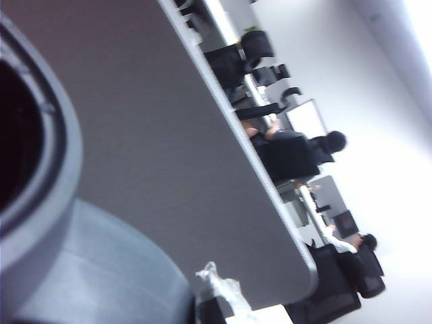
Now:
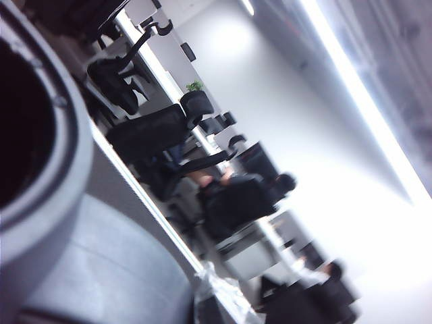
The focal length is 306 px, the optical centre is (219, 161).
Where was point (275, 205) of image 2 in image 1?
[319, 167]
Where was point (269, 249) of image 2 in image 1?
[304, 209]
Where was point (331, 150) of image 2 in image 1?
[390, 119]
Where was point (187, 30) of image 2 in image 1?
out of view
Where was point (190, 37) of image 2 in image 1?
out of view
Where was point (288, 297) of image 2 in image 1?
[318, 255]
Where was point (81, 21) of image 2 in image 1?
out of view
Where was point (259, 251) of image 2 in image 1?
[294, 209]
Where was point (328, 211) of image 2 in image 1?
[372, 182]
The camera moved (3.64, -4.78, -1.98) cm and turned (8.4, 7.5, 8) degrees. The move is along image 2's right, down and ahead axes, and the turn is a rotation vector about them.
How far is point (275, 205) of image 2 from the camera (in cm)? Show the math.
In image 1: (319, 167)
Lens distortion: small
Without the rotation = (319, 167) rotated by (-8.4, -7.5, -8) degrees = (280, 200)
Shift in x = 280 - 275 = 5 px, too small to triangulate
Depth by eye ≈ 291.9 cm
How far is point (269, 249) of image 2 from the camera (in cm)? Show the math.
In image 1: (304, 209)
Lens distortion: small
Without the rotation = (304, 209) rotated by (-8.4, -7.5, -8) degrees = (273, 244)
Shift in y = 244 - 249 = -5 px, too small to triangulate
Depth by eye ≈ 376.1 cm
